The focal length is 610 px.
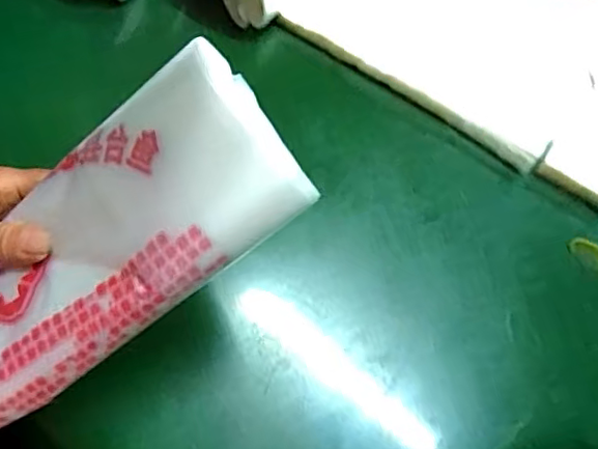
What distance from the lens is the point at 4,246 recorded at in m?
0.294

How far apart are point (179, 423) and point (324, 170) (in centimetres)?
21.8

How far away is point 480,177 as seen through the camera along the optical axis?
1.656 ft

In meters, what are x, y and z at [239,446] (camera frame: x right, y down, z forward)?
(-0.038, 0.138, 0.379)

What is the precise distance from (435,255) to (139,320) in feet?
0.821

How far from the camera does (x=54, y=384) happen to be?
29.1cm

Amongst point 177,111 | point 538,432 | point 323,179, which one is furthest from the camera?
point 323,179

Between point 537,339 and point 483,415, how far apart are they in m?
0.067

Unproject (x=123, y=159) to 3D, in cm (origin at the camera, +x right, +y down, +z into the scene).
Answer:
(-8.4, -3.1, 28.3)

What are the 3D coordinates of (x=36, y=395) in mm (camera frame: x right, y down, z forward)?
(-133, 88, 293)

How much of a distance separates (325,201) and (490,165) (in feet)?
0.432

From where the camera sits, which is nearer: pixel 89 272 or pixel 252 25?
pixel 89 272

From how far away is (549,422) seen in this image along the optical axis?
423 millimetres

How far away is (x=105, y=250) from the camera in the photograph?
28.6 centimetres

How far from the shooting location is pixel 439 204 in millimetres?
487

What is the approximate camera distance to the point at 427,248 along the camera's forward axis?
469 millimetres

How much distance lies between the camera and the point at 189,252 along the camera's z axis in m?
0.276

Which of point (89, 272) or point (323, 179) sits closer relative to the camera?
point (89, 272)

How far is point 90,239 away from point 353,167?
0.816 feet

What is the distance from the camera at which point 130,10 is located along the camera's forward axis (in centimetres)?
53.2

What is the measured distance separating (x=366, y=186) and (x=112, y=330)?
0.255 m

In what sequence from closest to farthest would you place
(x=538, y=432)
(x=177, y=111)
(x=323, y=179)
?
1. (x=177, y=111)
2. (x=538, y=432)
3. (x=323, y=179)

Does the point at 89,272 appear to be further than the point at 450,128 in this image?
No
